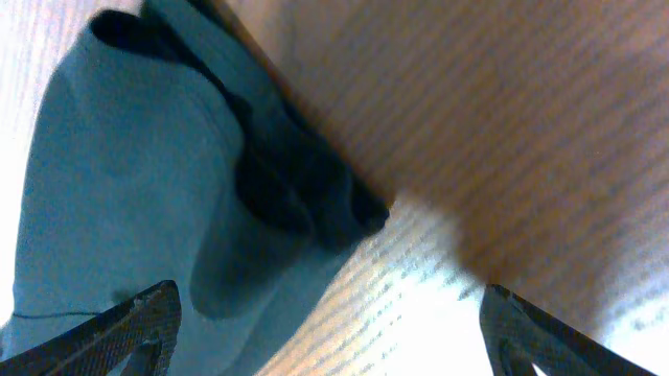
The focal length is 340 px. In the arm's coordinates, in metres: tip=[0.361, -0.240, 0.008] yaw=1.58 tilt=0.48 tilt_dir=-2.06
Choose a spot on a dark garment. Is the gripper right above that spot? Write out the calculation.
Dark garment: pixel (189, 189)
Going straight down, the gripper lands at: (357, 279)
Offset right in the image: about -0.070 m
Offset up in the image: about 0.025 m
Image right, in the arm's axes = (cos(yaw), sin(yaw)) = (cos(1.58), sin(1.58)) = (-0.009, 1.000)
Image up, in the arm's axes = (-sin(yaw), cos(yaw)) = (-1.000, -0.009)
Move = offset right * image right + offset up * image up = -0.070 * (-0.009, 1.000) + 0.025 * (-1.000, -0.009) = (-0.024, -0.070) m
Target = tip + move = (0.361, -0.240) + (-0.024, -0.070) = (0.337, -0.310) m
Length of the move = sqrt((-0.024)^2 + (-0.070)^2) = 0.074 m
Lined up (within 0.02 m)? 0.074 >= 0.02, so no
